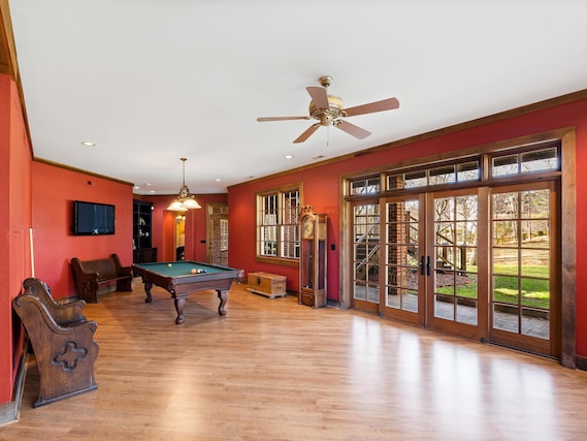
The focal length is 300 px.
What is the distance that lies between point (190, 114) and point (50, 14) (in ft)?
5.29

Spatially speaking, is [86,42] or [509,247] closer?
[86,42]

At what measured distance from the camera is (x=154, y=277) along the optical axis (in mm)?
4896

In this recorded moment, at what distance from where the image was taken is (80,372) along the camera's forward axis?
2.60 m

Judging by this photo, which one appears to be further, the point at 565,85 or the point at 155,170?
the point at 155,170

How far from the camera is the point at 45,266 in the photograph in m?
5.41

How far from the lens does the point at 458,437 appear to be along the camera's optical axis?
6.80ft

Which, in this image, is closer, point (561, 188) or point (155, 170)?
point (561, 188)

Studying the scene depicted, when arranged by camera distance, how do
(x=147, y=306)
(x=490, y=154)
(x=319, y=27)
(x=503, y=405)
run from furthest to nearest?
(x=147, y=306) > (x=490, y=154) > (x=503, y=405) > (x=319, y=27)

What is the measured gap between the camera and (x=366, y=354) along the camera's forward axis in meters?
3.41

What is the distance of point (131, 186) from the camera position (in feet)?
25.4

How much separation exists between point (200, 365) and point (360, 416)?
172 cm

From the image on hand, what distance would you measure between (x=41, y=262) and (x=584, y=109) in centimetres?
807

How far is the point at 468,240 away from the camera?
12.9 ft

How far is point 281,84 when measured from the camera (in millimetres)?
2674

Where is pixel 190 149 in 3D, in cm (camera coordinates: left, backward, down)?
(167, -478, -115)

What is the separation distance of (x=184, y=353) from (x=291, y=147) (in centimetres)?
329

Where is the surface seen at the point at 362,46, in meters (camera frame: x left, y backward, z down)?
(-0.50, -2.17, -1.26)

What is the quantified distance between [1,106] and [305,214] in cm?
435

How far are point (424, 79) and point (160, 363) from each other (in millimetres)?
3847

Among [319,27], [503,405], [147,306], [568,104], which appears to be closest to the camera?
[319,27]

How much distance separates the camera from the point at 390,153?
4.73 meters

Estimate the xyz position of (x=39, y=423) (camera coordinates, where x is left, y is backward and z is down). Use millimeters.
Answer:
(1899, -2185, 1520)
